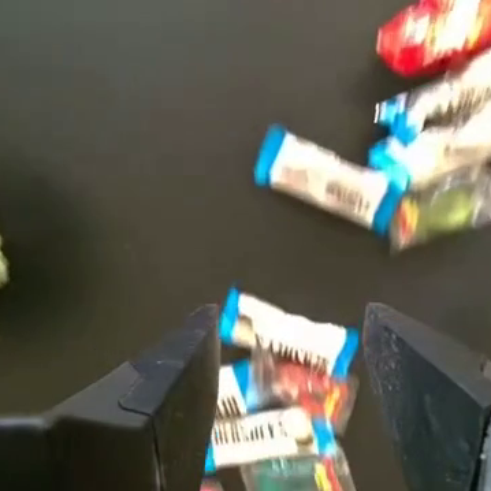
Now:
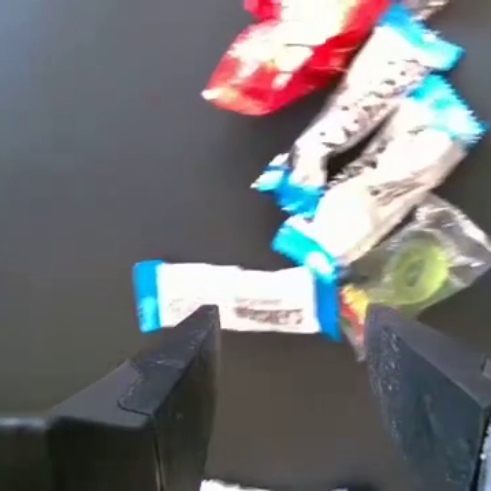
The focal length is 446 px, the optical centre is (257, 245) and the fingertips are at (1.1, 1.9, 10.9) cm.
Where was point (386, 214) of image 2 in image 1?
[451, 162]
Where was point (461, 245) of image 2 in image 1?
[486, 200]
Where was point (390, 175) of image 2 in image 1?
[463, 141]
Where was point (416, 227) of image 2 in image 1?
[465, 182]
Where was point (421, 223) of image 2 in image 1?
[470, 181]
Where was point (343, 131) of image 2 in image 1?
[448, 102]
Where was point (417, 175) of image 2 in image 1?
[481, 148]
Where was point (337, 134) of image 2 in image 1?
[444, 102]
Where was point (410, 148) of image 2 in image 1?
[483, 129]
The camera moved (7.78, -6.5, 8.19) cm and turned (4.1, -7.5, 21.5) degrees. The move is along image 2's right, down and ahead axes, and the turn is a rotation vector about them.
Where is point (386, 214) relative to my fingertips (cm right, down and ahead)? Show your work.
Match in image 1: (451, 162)
Lens distortion: small
Corrected for the turn = (451, 162) rotated by (-4.1, 7.5, -21.5) degrees = (478, 111)
Shift in y = 111 − 214 = -103 px
Pixels from centre = 111 − 245 = -134 px
Depth = (focal length × move down − pixels from centre × move ahead) / shift = (446 × (-6.5) − (-134) × 8.19) / (-103) = (-2899 − (-1097.46)) / (-103) = -1801.54 / (-103) = 17.5 cm
Right of the camera = (x − centre x) × depth / focal length = (386 − 257) × 17.5 / 446 = 5.1 cm
Down from the camera = (y − centre y) × depth / focal length = (214 − 245) × 17.5 / 446 = -1.2 cm
From the fingertips = (right, down, depth) − fingertips = (5.1, -1.2, 17.5) − (1.1, 1.9, 10.9) = (4.0, -3.1, 6.6) cm
Between the fingers? no
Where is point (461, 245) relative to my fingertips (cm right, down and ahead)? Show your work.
Match in image 1: (486, 200)
Lens distortion: small
Corrected for the turn = (486, 200) rotated by (-4.1, 7.5, -21.5) degrees = (531, 132)
Shift in y = 132 − 245 = -113 px
Pixels from centre = 132 − 245 = -113 px
Depth = (focal length × move down − pixels from centre × move ahead) / shift = (446 × (-6.5) − (-113) × 8.19) / (-113) = (-2899 − (-925.47)) / (-113) = -1973.53 / (-113) = 17.5 cm
Right of the camera = (x − centre x) × depth / focal length = (461 − 257) × 17.5 / 446 = 8.0 cm
Down from the camera = (y − centre y) × depth / focal length = (245 − 245) × 17.5 / 446 = 0.0 cm
From the fingertips = (right, down, depth) − fingertips = (8.0, 0.0, 17.5) − (1.1, 1.9, 10.9) = (6.9, -1.9, 6.6) cm
Between the fingers? no
